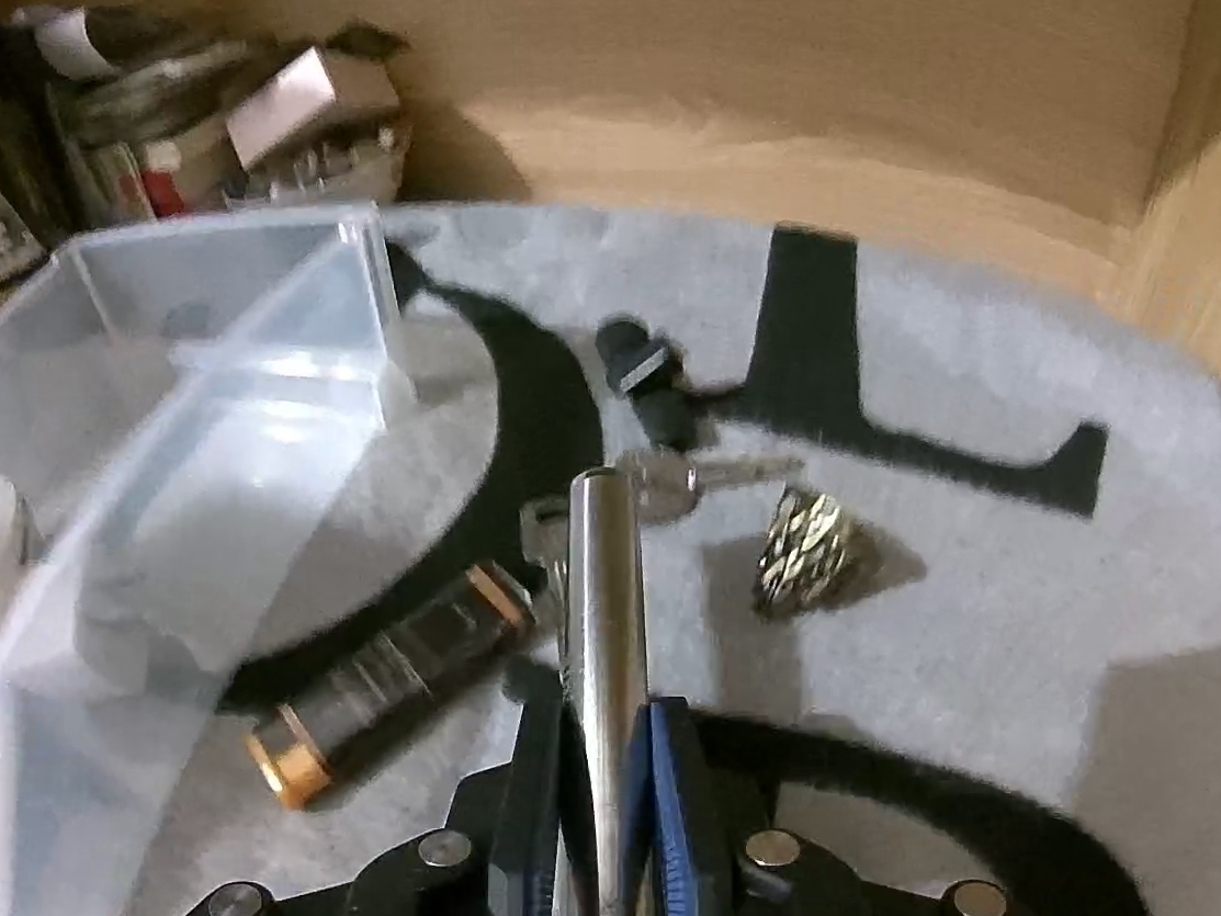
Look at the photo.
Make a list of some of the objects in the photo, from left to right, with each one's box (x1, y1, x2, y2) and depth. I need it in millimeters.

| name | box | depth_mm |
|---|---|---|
| small white box | [227, 47, 399, 169] | 262 |
| small black plastic object | [323, 20, 410, 63] | 271 |
| small black plastic object | [595, 316, 698, 451] | 208 |
| metal key | [613, 449, 802, 524] | 202 |

